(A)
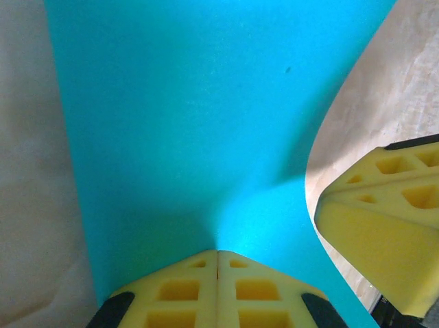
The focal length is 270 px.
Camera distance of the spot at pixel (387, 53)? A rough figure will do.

Around 16 cm

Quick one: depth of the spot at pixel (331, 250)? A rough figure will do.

Around 18 cm

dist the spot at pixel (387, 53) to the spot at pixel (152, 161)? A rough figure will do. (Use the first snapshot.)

Around 17 cm

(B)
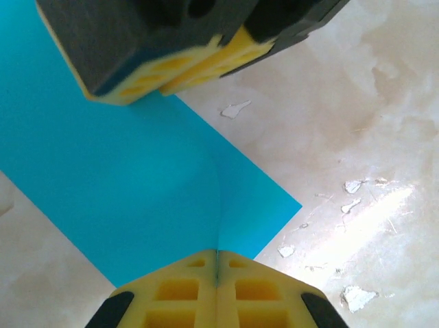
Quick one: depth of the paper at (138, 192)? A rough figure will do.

Around 15 cm

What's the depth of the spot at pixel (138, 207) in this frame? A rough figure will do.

Around 15 cm

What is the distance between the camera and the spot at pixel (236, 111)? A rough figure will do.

Around 14 cm

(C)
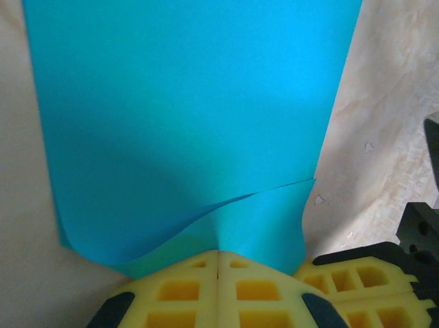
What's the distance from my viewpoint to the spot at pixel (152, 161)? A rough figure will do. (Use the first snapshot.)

Around 7 cm

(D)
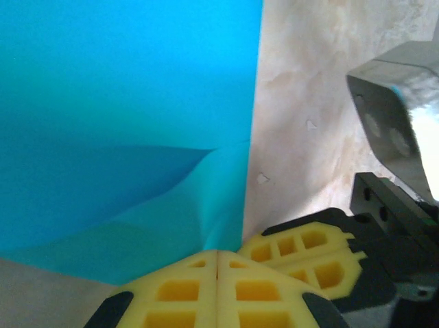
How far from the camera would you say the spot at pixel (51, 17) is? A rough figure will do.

Around 5 cm

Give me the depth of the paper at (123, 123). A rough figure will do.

Around 7 cm

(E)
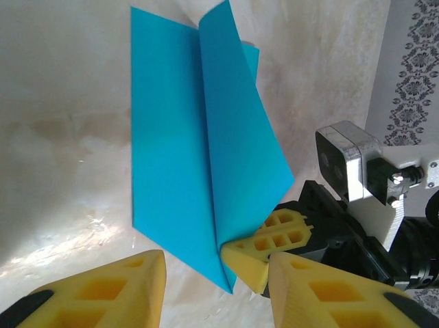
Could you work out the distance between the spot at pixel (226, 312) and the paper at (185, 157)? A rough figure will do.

Around 16 cm

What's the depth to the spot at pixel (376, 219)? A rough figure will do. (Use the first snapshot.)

Around 8 cm

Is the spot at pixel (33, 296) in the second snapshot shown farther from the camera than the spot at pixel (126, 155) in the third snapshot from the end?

Yes

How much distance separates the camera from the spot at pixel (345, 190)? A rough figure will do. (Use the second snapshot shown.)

Around 14 cm

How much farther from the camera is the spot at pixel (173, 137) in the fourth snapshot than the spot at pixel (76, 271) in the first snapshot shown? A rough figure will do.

2 cm

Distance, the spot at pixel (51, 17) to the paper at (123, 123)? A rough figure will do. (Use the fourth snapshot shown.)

Around 3 cm

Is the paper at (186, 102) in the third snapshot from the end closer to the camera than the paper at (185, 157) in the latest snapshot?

Yes

